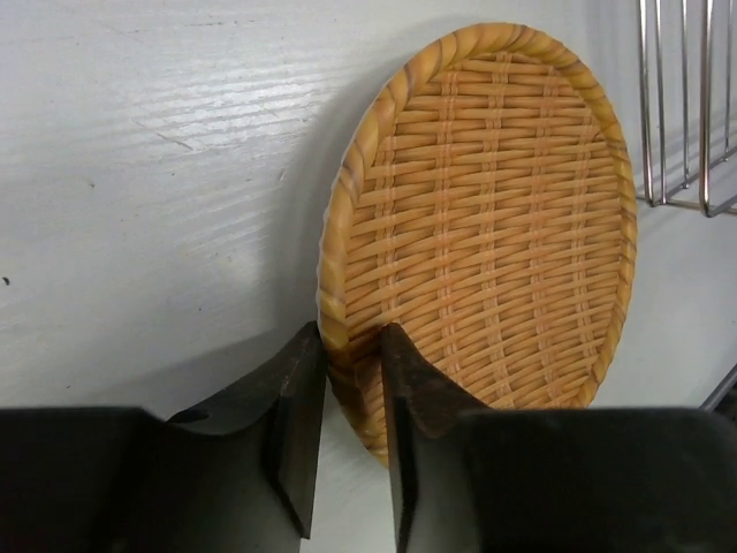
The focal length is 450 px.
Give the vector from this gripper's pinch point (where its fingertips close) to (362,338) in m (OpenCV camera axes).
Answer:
(0.003, 0.001, -0.006)

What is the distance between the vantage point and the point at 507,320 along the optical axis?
0.616 ft

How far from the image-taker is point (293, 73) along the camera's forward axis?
13.3 cm

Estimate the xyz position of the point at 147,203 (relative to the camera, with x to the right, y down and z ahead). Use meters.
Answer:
(-0.057, -0.020, 0.115)

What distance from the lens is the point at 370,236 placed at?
140 millimetres

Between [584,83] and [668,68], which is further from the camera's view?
[668,68]

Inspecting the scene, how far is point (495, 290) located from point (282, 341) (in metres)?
0.088

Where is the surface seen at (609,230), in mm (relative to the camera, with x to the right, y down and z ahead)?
(113, -25, 213)

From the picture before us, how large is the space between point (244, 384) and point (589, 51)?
22.5cm

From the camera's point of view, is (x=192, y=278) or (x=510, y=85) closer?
(x=192, y=278)

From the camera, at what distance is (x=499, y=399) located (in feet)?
0.621

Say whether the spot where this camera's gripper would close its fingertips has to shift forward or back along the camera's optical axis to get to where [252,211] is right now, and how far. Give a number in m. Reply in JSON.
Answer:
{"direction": "back", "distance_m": 0.019}

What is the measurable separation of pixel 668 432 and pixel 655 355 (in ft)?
1.048

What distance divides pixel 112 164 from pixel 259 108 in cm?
4.2

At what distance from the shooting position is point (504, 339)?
0.617ft

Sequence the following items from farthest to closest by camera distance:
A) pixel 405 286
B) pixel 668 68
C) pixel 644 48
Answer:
pixel 668 68
pixel 644 48
pixel 405 286

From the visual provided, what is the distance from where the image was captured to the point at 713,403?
1.242 ft

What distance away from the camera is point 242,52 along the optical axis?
0.124 meters

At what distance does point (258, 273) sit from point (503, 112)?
10.5 centimetres

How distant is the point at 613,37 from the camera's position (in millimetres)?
228

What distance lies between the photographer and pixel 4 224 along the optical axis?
3.88 inches

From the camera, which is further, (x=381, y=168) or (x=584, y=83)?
(x=584, y=83)

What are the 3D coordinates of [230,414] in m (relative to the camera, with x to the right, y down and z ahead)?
(-0.024, 0.022, 0.077)

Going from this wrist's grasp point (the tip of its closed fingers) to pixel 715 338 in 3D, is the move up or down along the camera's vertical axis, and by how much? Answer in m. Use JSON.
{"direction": "down", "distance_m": 0.029}

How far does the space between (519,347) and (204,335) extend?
0.130m

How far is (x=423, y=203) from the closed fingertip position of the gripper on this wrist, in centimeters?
4.9

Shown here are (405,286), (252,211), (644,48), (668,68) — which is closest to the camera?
(252,211)
